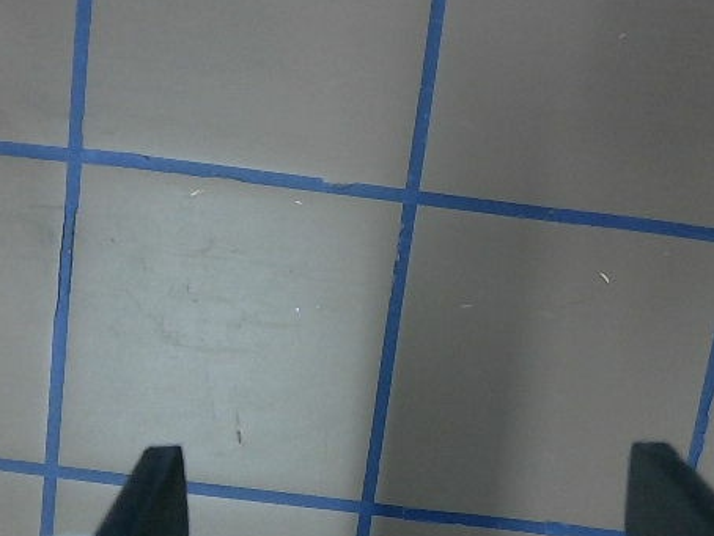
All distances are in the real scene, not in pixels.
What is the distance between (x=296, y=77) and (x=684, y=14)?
0.280 meters

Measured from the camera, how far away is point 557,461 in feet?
1.775

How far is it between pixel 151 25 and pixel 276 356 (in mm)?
247

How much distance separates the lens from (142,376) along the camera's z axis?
523mm

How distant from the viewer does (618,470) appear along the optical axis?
54.2cm

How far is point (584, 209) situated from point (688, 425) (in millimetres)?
180

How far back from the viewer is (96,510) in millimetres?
529

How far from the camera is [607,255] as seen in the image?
0.534 m

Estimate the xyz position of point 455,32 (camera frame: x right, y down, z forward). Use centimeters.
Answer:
(6.8, -16.4, 51.0)

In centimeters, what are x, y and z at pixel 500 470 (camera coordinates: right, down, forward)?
(10.7, 15.1, 54.0)

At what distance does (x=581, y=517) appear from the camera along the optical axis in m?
0.544

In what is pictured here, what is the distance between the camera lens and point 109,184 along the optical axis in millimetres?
512

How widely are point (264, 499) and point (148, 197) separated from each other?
235 millimetres

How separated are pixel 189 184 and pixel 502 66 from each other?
9.27 inches

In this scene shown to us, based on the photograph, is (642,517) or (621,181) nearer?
(642,517)

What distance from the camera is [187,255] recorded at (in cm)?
51.8

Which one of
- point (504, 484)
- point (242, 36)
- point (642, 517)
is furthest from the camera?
point (504, 484)

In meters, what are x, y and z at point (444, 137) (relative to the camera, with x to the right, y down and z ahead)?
(0.062, -0.092, 0.517)

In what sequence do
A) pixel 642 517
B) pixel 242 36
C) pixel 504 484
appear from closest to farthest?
pixel 642 517 < pixel 242 36 < pixel 504 484

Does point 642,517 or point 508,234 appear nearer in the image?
point 642,517

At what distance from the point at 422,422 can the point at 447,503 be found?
0.213ft

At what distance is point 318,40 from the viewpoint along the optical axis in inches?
19.99

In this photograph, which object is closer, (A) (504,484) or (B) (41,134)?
(B) (41,134)
